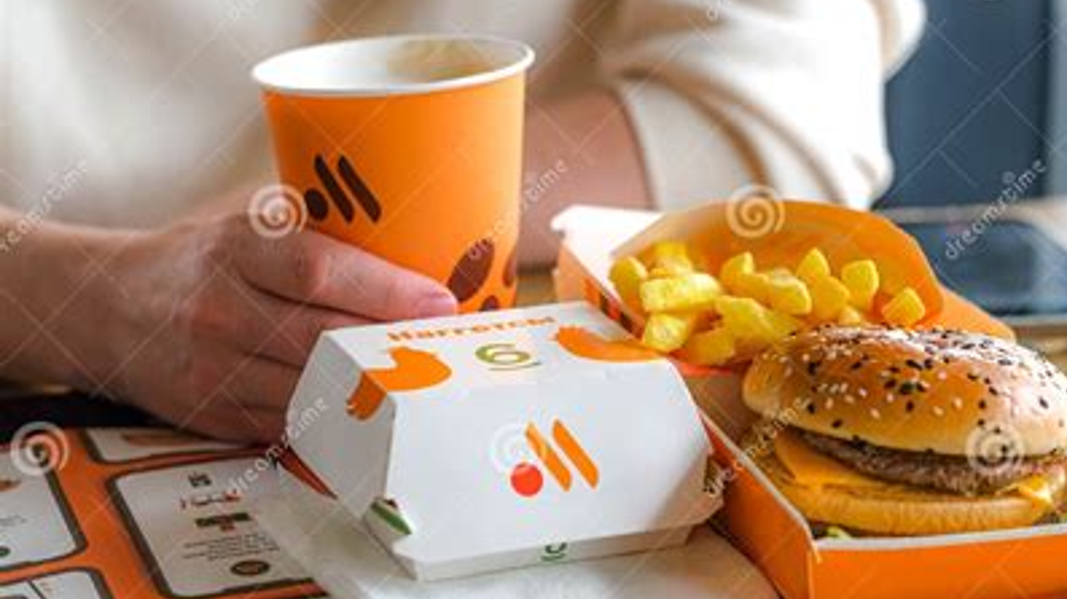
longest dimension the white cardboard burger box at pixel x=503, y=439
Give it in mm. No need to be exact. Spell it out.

one hundred twenty millimetres

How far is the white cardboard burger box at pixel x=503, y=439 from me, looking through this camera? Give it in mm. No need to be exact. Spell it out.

seven hundred eighty-one millimetres

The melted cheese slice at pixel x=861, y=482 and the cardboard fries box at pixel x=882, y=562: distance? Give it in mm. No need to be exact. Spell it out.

forty millimetres

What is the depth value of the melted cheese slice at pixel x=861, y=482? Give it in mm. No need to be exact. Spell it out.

seven hundred eighty millimetres

